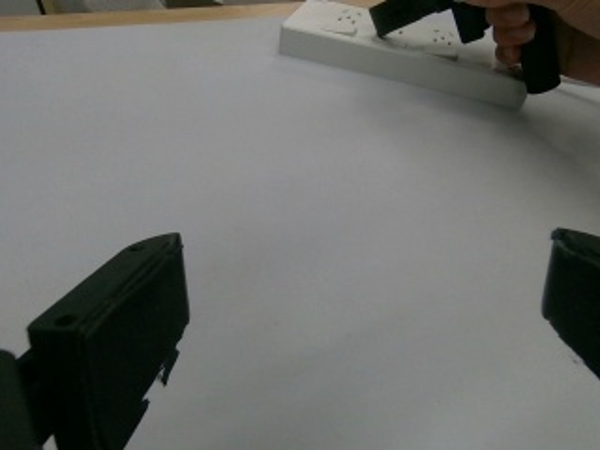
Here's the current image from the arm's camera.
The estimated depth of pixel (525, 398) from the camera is 159mm.
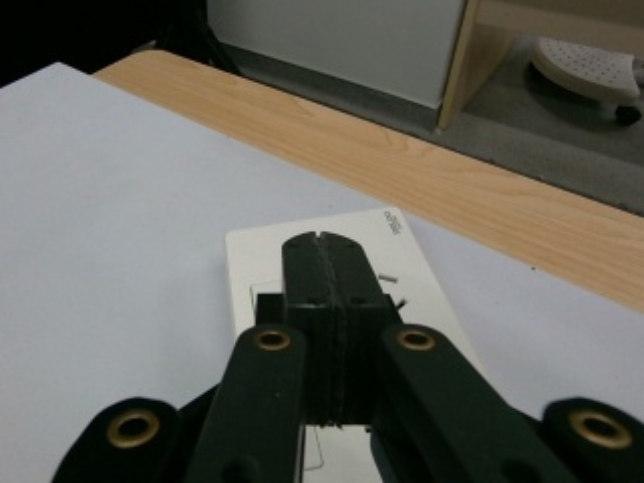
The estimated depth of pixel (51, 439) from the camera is 158mm.
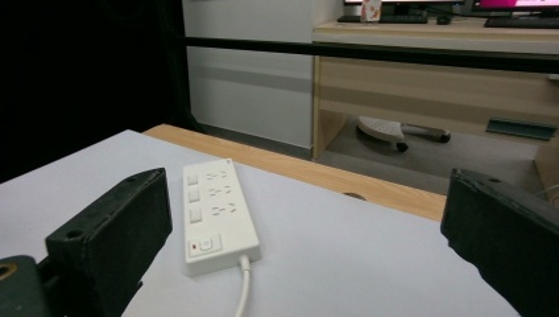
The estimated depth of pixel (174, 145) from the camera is 616mm.
